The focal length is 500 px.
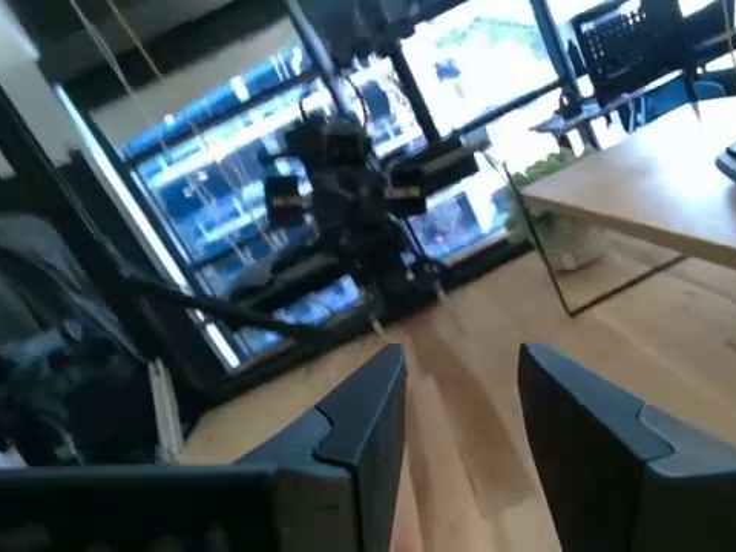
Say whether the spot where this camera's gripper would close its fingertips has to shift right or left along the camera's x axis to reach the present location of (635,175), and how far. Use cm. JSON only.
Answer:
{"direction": "right", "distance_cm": 17.7}

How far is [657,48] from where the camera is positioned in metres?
2.187

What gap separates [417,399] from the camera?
51.8 cm

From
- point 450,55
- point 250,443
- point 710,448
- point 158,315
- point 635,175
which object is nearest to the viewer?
point 710,448

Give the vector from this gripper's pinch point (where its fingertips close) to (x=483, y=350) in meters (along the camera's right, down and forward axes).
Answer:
(0.107, 0.064, 0.436)

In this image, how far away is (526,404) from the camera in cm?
9.5

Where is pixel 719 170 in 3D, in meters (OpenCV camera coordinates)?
(0.212, -0.064, 0.277)

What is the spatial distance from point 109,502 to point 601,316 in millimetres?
520

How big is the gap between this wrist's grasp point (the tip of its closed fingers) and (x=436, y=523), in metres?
0.287

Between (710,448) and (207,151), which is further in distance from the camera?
(207,151)

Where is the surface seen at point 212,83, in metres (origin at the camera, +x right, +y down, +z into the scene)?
(-1.010, -1.262, 3.377)

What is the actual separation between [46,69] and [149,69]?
0.599 meters

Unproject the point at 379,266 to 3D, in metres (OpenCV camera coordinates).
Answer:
(0.019, -0.015, 0.759)

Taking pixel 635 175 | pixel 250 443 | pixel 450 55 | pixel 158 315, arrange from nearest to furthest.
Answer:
1. pixel 635 175
2. pixel 250 443
3. pixel 158 315
4. pixel 450 55

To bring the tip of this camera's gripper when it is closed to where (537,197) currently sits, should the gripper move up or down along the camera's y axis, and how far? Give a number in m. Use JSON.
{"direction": "up", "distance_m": 0.089}

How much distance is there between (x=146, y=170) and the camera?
3.499 metres

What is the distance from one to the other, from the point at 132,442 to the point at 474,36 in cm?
316.8

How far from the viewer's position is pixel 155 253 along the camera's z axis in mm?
3550

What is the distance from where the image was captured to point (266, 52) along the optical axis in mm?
3341

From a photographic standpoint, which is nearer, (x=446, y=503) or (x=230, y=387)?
(x=446, y=503)

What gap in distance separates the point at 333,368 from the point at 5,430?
0.505m

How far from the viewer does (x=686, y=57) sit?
214.9cm

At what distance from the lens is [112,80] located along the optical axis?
11.055ft

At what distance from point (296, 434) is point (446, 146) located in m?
1.164

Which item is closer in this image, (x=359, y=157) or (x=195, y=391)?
(x=359, y=157)

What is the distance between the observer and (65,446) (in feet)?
2.740

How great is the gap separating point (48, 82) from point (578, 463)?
157.67 inches
